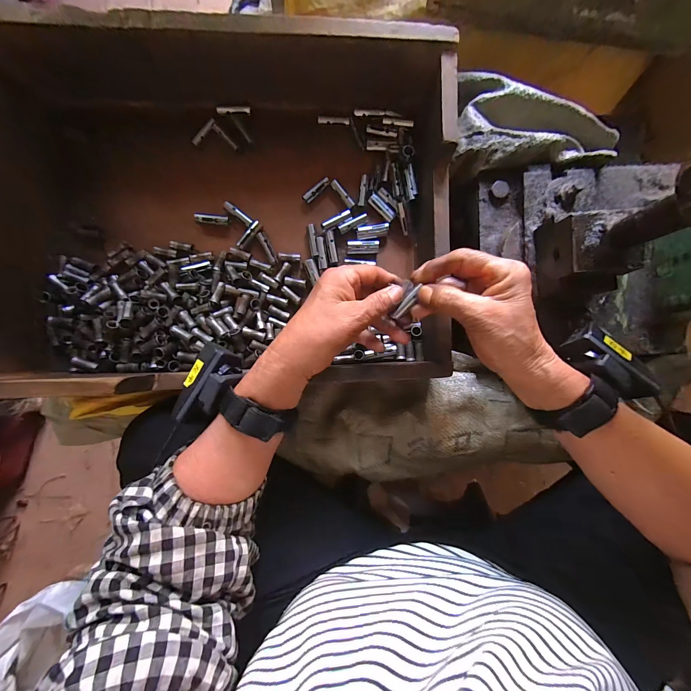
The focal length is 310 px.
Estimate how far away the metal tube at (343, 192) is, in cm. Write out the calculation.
Edges: (331, 180), (353, 207)
True size ~ 4.1 cm
Size in pixels = sqrt((353 - 331)**2 + (207 - 180)**2) = 35 px
Depth = focal length * true size / size in pixels = 310 * 4.1 / 35 = 36.3 cm
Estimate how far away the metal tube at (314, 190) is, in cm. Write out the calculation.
Edges: (304, 201), (329, 179)
True size ~ 3.9 cm
Size in pixels = sqrt((329 - 304)**2 + (201 - 179)**2) = 33 px
Depth = focal length * true size / size in pixels = 310 * 3.9 / 33 = 36.6 cm
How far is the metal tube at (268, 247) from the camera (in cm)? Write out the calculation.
Edges: (259, 231), (276, 264)
True size ~ 4.3 cm
Size in pixels = sqrt((276 - 259)**2 + (264 - 231)**2) = 37 px
Depth = focal length * true size / size in pixels = 310 * 4.3 / 37 = 36.0 cm
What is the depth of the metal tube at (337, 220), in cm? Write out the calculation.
Edges: (321, 228), (351, 212)
True size ~ 3.9 cm
Size in pixels = sqrt((351 - 321)**2 + (228 - 212)**2) = 34 px
Depth = focal length * true size / size in pixels = 310 * 3.9 / 34 = 35.6 cm
